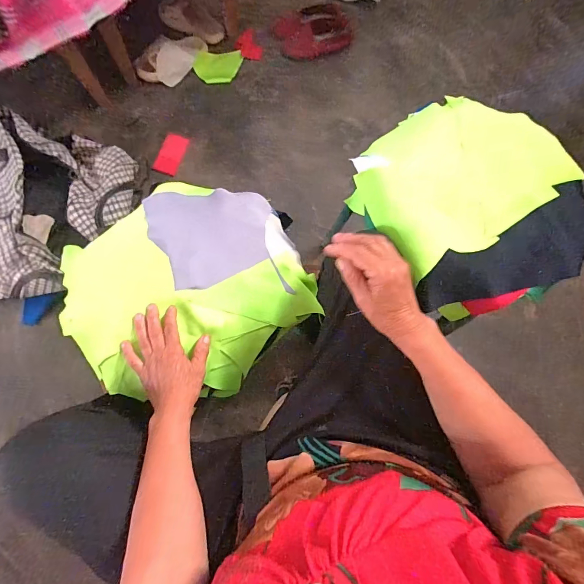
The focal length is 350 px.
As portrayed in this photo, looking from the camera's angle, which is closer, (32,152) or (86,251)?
(86,251)

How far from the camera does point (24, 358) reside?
849mm

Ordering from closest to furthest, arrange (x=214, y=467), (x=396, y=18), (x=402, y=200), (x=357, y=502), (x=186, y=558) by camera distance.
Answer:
(x=357, y=502) < (x=186, y=558) < (x=214, y=467) < (x=402, y=200) < (x=396, y=18)

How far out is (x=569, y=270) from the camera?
18.96 inches

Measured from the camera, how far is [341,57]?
1.153 metres

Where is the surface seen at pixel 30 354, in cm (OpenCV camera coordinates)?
(-63.5, 15.2, 84.8)

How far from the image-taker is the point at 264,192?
3.487 feet

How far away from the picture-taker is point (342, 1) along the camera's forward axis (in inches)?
46.69

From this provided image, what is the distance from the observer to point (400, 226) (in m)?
0.503

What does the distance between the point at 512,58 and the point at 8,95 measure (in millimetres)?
1650

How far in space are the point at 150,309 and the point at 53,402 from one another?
48.3 cm

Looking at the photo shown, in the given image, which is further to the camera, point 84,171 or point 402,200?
point 84,171

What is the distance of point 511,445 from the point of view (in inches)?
13.50

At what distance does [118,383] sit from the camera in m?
0.548

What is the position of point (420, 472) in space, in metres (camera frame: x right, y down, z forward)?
(0.140, 0.197, 0.380)

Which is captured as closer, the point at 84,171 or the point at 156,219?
the point at 156,219

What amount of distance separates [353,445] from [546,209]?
0.435m

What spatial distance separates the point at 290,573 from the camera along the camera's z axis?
26.1cm

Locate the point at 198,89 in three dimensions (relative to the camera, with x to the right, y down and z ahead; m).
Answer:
(-0.285, -0.617, 1.066)

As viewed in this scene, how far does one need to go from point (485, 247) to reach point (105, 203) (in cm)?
82.3

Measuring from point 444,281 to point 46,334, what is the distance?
891mm

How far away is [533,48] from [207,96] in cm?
121.1

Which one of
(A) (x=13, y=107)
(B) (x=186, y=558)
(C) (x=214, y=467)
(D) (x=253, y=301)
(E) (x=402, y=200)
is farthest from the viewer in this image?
(A) (x=13, y=107)
